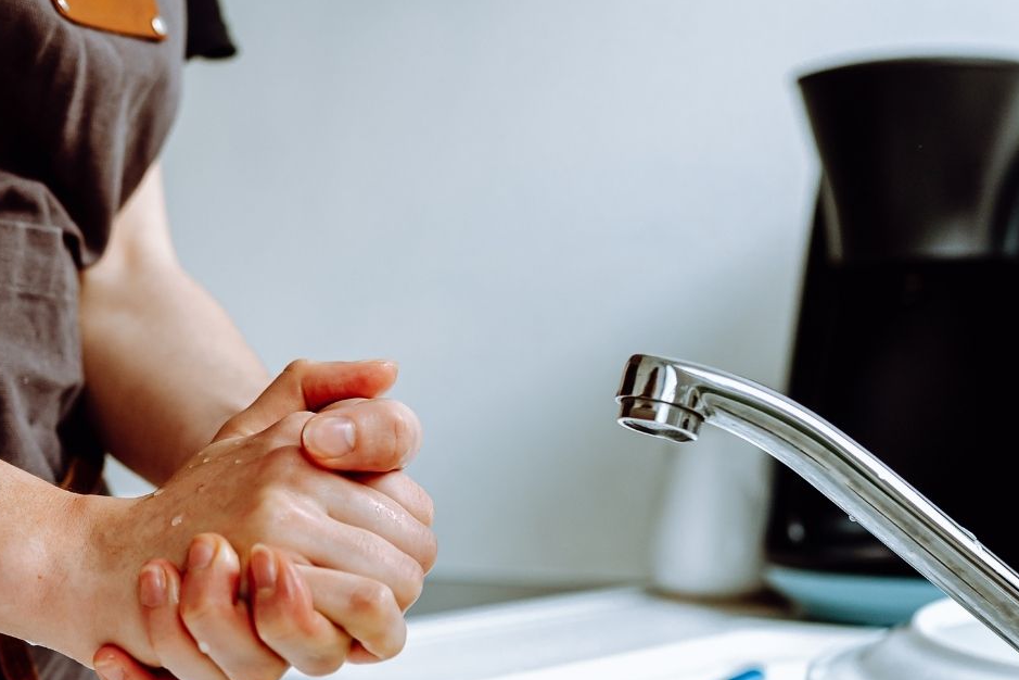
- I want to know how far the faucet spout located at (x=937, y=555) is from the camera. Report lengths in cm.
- It's 65.3 cm away.
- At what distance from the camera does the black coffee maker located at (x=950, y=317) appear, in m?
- About 1.110 m.
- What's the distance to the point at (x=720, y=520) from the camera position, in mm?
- Its depth is about 1229 mm.
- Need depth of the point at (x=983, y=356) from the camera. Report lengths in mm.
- About 1106 mm from the camera.
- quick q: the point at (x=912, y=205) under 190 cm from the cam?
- yes
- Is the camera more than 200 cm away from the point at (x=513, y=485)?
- no
